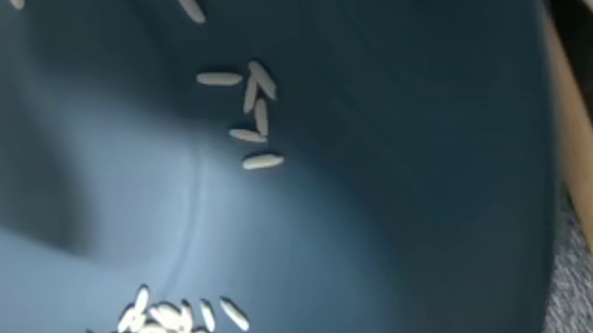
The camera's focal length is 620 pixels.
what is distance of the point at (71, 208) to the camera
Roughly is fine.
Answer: 0.11m.
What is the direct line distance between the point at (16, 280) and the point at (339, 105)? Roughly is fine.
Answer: 0.07m.
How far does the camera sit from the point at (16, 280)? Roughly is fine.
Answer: 0.12m.
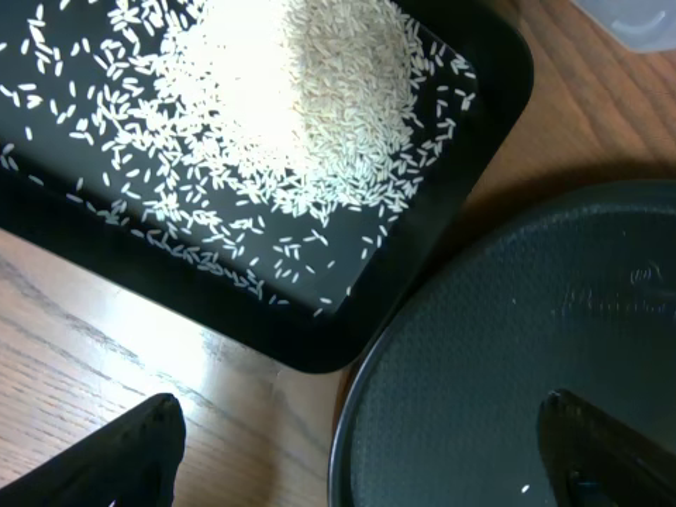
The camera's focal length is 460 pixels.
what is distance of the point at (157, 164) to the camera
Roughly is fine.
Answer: 0.23m.
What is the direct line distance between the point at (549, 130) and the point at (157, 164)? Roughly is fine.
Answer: 0.21m.
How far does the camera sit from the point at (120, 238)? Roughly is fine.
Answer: 0.23m.
